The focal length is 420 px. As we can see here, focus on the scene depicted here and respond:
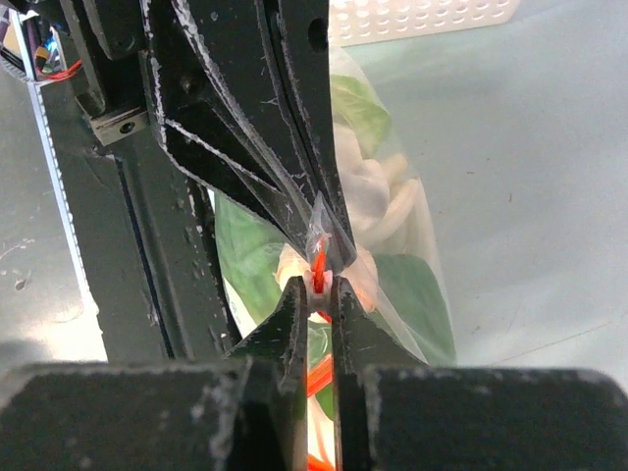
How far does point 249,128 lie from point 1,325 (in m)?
0.42

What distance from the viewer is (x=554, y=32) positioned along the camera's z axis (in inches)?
13.26

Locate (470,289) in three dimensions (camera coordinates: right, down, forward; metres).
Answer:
(0.127, 0.044, 0.339)

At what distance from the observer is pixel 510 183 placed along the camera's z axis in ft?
1.11

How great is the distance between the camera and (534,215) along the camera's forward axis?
333mm

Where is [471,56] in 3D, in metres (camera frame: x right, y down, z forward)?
(0.131, -0.149, 0.347)

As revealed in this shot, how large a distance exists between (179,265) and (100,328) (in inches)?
3.74

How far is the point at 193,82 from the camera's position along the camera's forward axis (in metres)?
0.14

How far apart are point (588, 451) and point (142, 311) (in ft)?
1.30

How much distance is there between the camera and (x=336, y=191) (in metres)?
0.14

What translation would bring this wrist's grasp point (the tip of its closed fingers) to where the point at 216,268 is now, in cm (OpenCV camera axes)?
(-8.9, 1.1, 22.8)

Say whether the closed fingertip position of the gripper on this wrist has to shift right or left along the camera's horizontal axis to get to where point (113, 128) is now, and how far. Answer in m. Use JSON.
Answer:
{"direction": "left", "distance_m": 0.074}

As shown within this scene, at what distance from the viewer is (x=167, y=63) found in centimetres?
12.4

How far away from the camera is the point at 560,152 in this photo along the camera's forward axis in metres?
0.33

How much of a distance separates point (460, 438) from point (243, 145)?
4.99 inches

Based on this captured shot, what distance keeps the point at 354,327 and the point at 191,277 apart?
11.96 inches

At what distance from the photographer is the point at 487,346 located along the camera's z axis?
0.34 meters

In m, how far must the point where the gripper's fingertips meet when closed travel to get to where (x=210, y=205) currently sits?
0.26

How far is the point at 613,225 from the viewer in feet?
1.06

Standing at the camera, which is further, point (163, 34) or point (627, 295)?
point (627, 295)

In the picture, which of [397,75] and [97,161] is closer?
[397,75]

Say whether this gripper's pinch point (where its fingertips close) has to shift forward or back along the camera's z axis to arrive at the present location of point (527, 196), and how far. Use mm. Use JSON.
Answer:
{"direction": "forward", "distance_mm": 186}

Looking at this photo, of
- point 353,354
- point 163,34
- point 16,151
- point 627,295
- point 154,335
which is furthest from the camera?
point 16,151

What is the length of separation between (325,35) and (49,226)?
379 mm

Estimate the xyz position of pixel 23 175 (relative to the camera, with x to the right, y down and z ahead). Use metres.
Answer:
(-0.279, -0.058, 0.408)

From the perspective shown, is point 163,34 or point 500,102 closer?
point 163,34

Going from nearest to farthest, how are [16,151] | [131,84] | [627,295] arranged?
[131,84] → [627,295] → [16,151]
